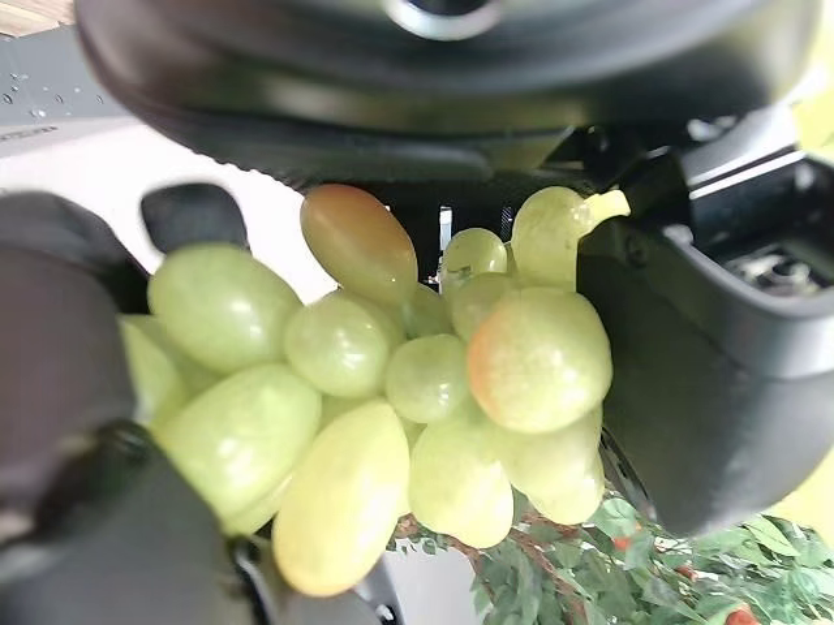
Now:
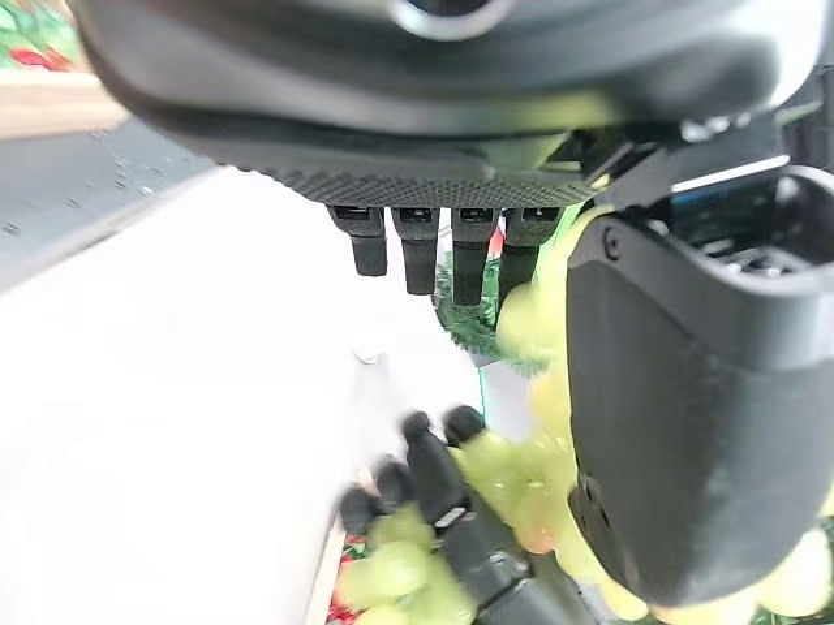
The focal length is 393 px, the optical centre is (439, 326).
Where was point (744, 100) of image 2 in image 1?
on the gripper
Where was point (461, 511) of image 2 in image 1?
hidden
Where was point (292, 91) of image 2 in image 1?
on the gripper
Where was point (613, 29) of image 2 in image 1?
on the gripper
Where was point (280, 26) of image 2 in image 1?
on the gripper
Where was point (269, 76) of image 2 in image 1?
on the gripper
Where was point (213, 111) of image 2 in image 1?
on the gripper
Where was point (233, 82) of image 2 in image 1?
on the gripper
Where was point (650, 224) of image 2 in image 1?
on the gripper
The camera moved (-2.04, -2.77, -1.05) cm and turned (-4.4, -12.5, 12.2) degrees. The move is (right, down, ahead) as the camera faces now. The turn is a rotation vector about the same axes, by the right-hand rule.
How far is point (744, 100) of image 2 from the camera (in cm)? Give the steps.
Match in image 1: it moves with the camera, so can't triangulate
Depth by eye ≈ 4.7 cm
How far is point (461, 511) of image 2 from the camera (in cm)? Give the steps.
Match in image 1: hidden, so can't triangulate
Depth by eye ≈ 16.4 cm
